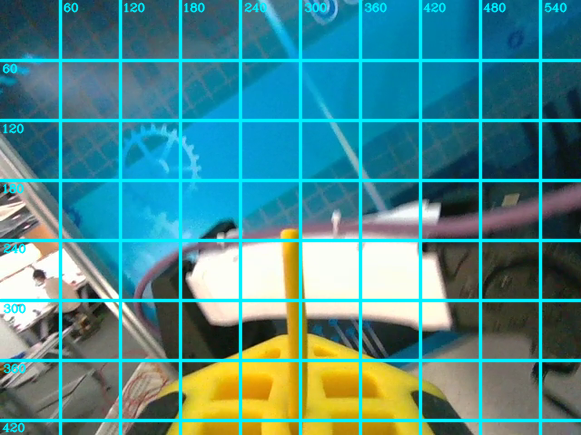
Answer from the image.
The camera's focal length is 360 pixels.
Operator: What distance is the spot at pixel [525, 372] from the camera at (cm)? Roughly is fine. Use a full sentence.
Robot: The photo places the spot at pixel [525, 372] at a depth of 54 centimeters.
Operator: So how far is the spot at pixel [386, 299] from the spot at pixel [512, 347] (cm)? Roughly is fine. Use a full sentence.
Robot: Measured in 3D, the distance from the spot at pixel [386, 299] to the spot at pixel [512, 347] is 54 centimeters.
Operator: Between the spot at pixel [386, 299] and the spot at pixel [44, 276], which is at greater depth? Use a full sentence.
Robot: Of the spot at pixel [386, 299] and the spot at pixel [44, 276], the more remote from the camera is the spot at pixel [44, 276].
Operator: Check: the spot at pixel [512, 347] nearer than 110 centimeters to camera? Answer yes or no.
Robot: yes
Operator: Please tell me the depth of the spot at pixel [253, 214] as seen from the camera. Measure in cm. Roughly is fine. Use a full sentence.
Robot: Measured from the camera, the spot at pixel [253, 214] is 67 centimeters away.
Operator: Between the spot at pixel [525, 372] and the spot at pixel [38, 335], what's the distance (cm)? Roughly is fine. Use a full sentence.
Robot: The spot at pixel [525, 372] and the spot at pixel [38, 335] sit about 557 centimeters from each other.
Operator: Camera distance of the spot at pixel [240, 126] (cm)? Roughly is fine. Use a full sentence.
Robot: The spot at pixel [240, 126] has a depth from the camera of 62 centimeters.
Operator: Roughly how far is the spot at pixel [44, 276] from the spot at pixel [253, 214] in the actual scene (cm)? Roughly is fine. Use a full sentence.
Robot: The spot at pixel [44, 276] and the spot at pixel [253, 214] are 552 centimeters apart.
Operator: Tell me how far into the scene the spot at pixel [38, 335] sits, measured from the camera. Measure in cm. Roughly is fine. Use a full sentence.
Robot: Looking through the camera, the spot at pixel [38, 335] is about 455 centimeters away.
